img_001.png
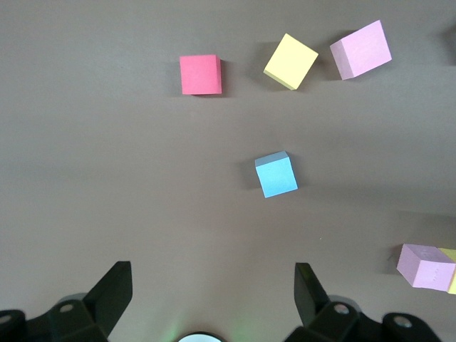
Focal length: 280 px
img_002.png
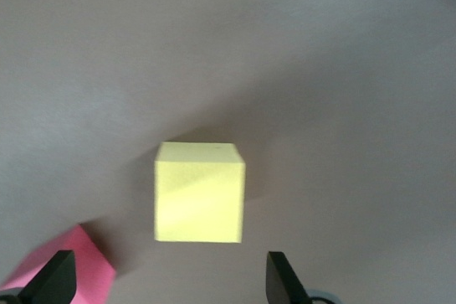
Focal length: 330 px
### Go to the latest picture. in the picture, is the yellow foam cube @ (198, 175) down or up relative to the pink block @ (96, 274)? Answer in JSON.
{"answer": "up"}

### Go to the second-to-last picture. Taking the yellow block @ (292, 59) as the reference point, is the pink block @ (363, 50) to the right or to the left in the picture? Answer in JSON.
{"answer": "right"}

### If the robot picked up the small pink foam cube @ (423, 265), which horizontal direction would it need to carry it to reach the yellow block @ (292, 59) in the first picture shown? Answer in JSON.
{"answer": "left"}

